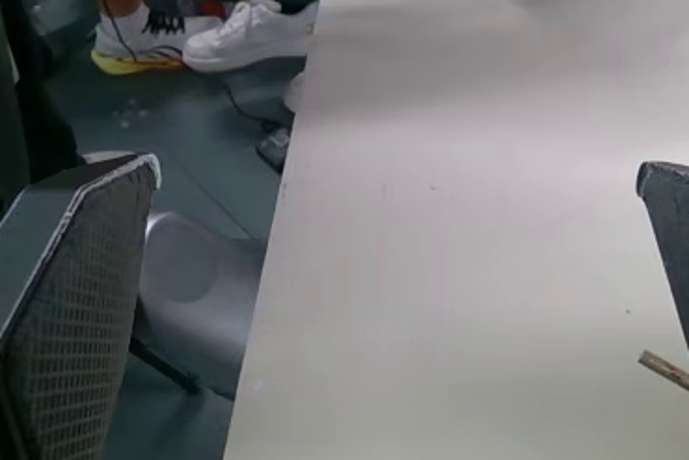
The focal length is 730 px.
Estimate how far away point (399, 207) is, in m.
0.353
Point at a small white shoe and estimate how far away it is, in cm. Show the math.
Location: (235, 47)
Endpoints: (244, 2), (255, 62)
Span in the image = √((255 - 244)² + (62 - 2)²) = 61 px
Physical span ≈ 11.6 cm
Distance = focal length × physical span / span in the image = 730 × 11.6 / 61 = 138.8 cm
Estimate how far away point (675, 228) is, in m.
0.096
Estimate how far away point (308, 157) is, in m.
0.379
